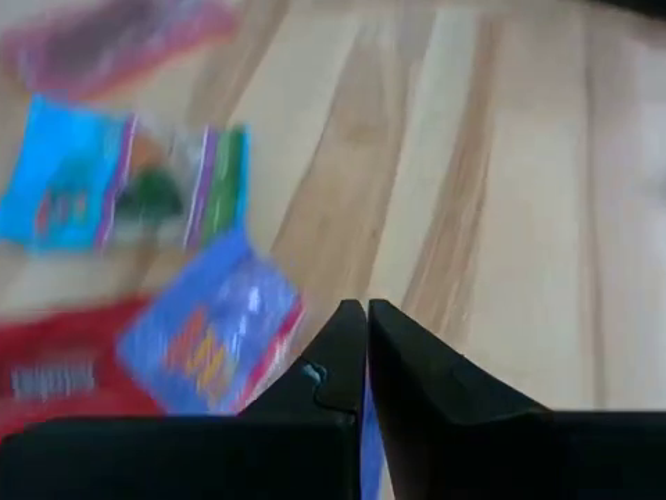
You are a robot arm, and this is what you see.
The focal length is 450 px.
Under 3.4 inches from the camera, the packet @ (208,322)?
no
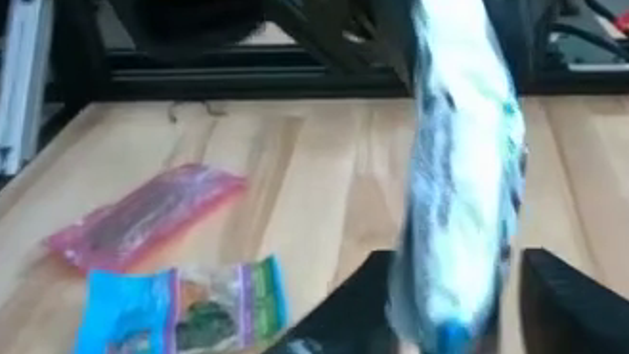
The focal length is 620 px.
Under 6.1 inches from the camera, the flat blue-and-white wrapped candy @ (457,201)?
yes
